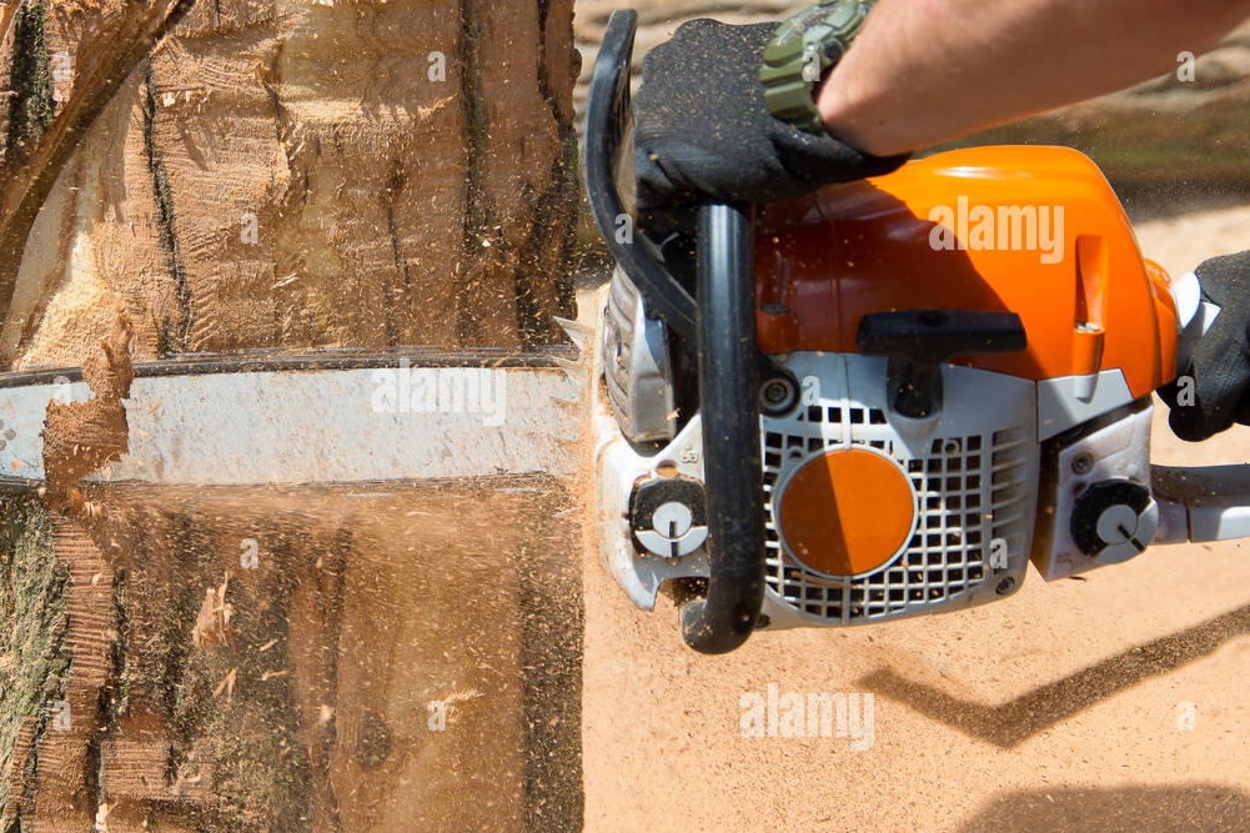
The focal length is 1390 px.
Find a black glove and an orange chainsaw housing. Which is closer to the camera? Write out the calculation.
Black glove: at (726, 126), depth ≈ 67.5 cm
Orange chainsaw housing: at (973, 264), depth ≈ 74.9 cm
Comparison: 67.5 < 74.9
Closer: black glove
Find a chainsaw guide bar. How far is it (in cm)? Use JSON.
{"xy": [286, 422], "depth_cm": 85.1}
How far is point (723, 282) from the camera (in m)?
0.66
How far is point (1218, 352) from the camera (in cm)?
84.9
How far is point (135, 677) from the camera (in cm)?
91.2
